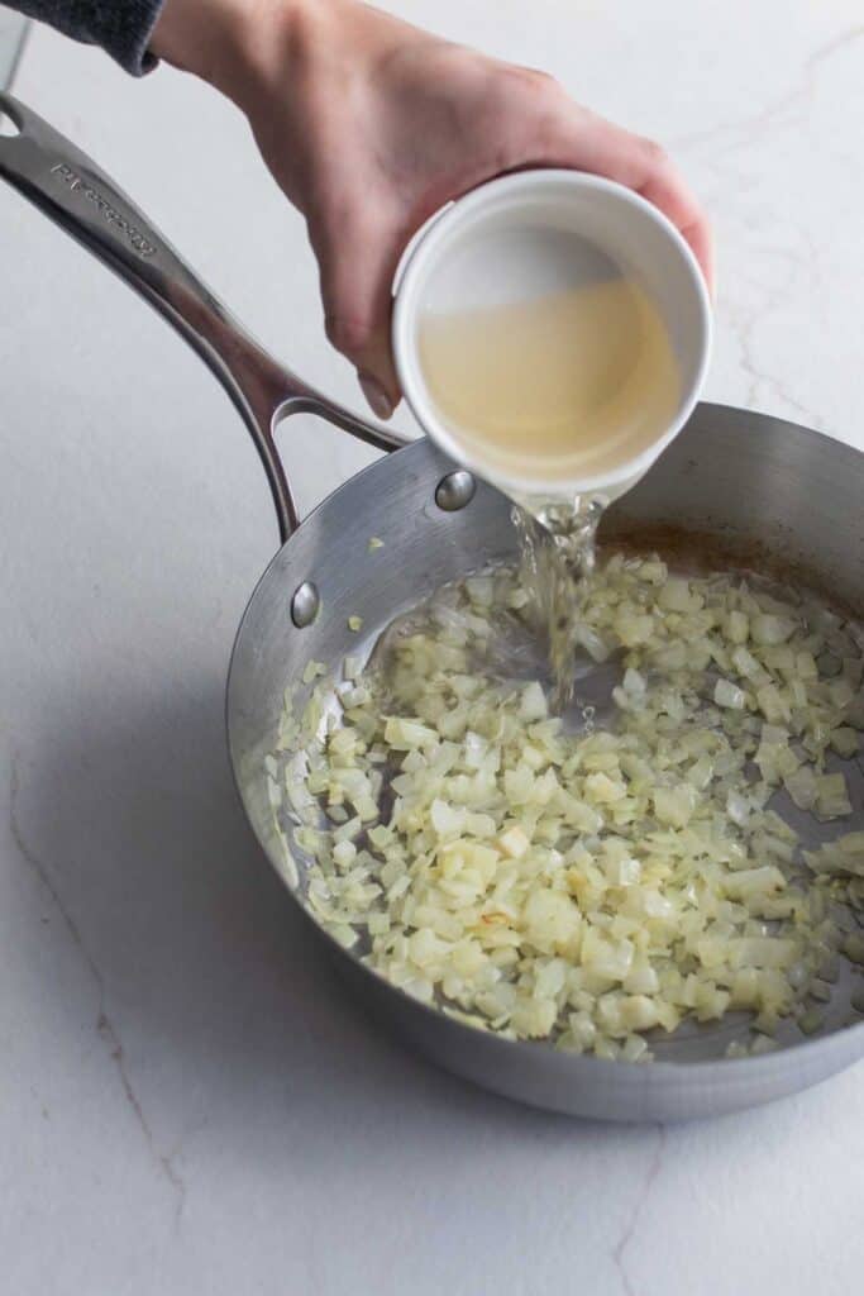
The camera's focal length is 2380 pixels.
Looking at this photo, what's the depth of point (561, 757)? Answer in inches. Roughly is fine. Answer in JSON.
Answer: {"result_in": 29}
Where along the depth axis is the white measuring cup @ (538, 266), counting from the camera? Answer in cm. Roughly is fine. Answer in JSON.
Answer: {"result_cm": 64}
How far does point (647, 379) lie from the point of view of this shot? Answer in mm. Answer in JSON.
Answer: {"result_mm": 640}
